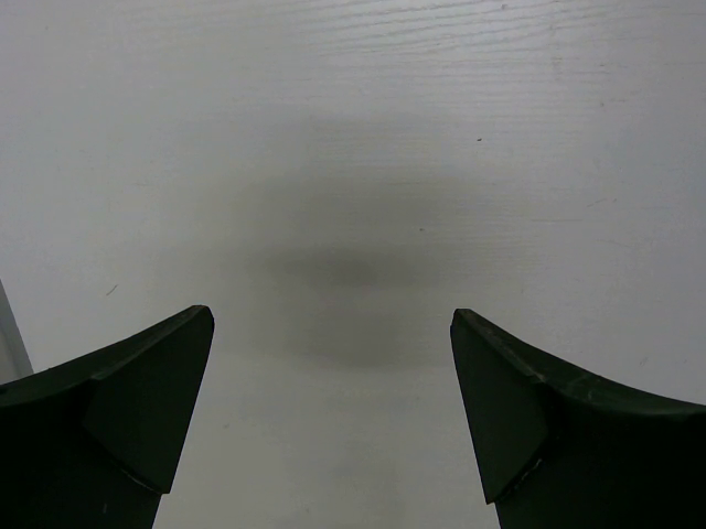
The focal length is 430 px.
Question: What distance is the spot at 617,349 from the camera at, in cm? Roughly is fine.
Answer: 28 centimeters

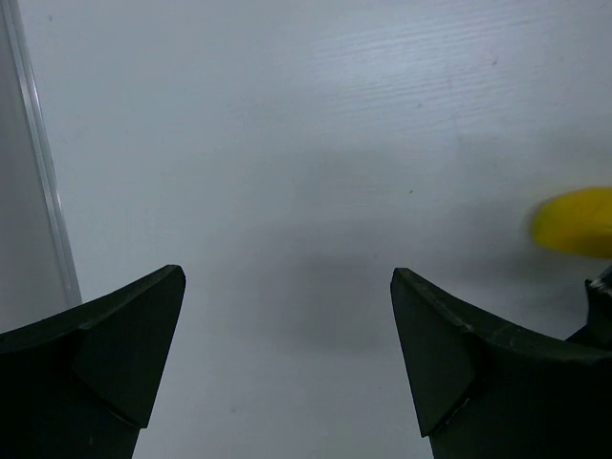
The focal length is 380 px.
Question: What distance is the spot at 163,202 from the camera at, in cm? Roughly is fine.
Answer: 35 centimeters

